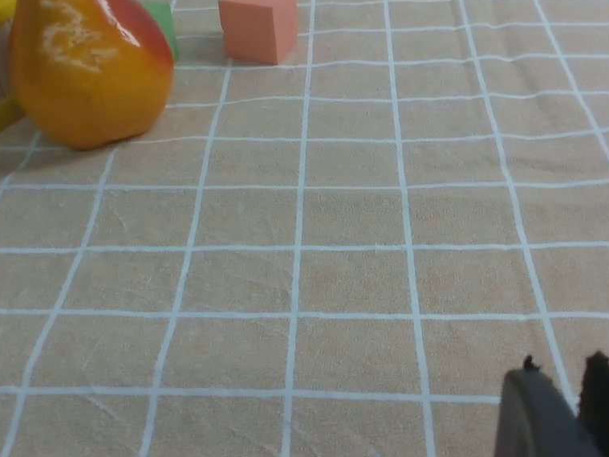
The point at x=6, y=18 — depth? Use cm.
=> The camera is 37.1 cm from the point at x=6, y=18.
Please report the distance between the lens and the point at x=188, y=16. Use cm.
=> It's roughly 49.1 cm from the lens.
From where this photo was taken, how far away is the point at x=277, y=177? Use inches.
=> Close to 13.9 in.
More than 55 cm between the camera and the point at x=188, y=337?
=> No.
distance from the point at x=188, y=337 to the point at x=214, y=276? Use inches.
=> roughly 1.3 in
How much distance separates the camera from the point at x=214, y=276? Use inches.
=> 12.0 in, roughly.
